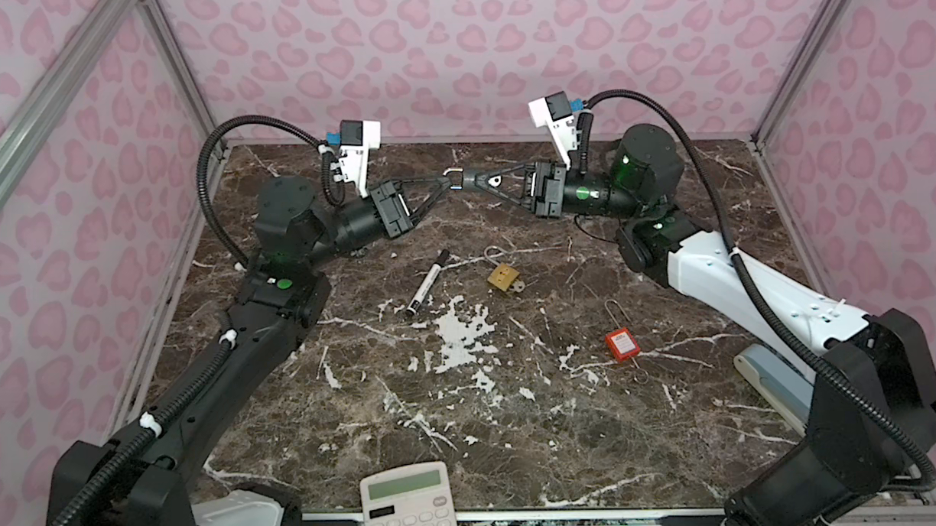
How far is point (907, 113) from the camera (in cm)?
88.6
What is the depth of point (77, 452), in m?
0.418
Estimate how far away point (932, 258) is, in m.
0.841
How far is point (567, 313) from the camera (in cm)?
96.9
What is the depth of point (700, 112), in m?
1.219
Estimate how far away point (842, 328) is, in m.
0.477
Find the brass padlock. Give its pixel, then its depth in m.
(504, 276), 1.001 m
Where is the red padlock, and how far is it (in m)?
(622, 343), 0.919 m
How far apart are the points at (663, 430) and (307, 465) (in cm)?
52.3
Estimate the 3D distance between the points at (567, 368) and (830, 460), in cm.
45.1
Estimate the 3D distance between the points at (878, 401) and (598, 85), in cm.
81.8
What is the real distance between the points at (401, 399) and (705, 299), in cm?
49.7
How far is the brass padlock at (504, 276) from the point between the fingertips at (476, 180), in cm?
35.0
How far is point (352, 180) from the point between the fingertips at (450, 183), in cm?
11.7
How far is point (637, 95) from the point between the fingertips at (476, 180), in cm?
22.9
